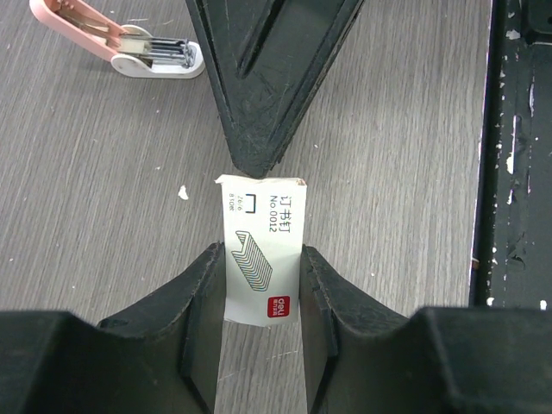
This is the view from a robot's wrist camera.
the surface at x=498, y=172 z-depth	24.0 centimetres
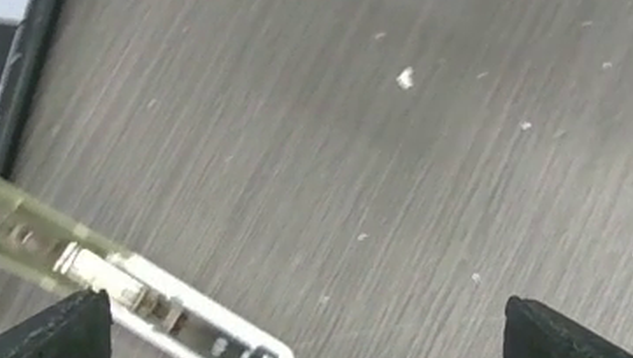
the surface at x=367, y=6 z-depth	39.4 centimetres
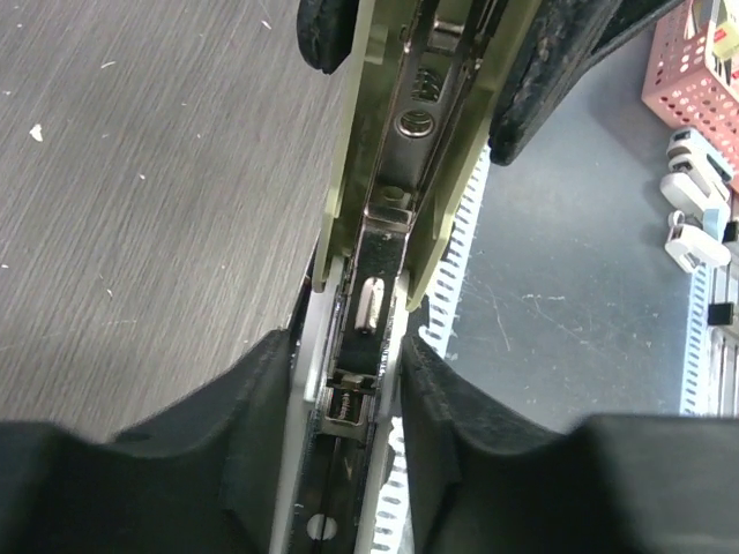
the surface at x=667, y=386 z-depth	57.6 centimetres
